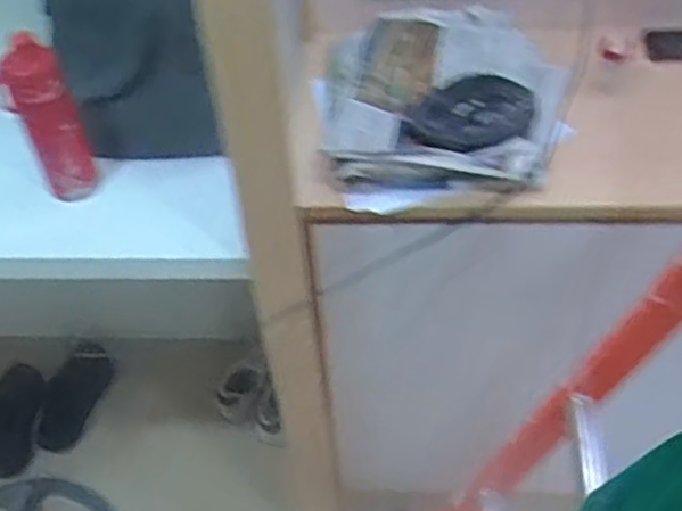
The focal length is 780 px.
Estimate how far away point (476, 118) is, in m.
1.018
